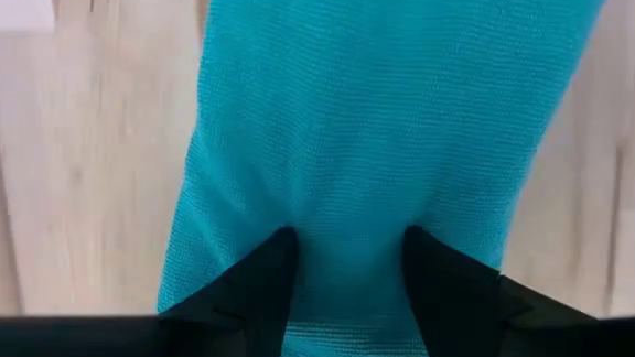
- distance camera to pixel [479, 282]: 7.1 centimetres.
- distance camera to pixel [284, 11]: 10.2 centimetres.
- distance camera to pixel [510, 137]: 10.3 centimetres.
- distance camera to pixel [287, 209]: 10.8 centimetres.
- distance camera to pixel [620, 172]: 10.9 centimetres.
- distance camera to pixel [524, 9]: 9.9 centimetres.
